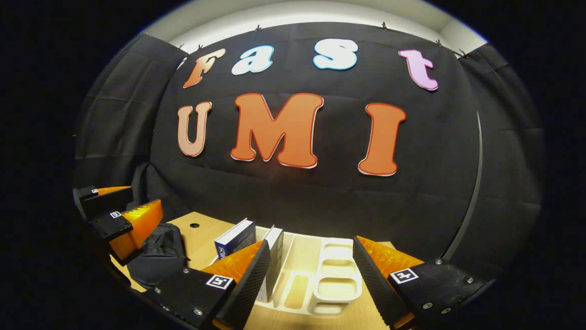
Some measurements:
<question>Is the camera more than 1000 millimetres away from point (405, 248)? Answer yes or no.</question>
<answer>No.</answer>
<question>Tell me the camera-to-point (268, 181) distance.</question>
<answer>About 653 millimetres.</answer>
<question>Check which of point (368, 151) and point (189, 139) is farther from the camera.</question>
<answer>Point (189, 139).</answer>
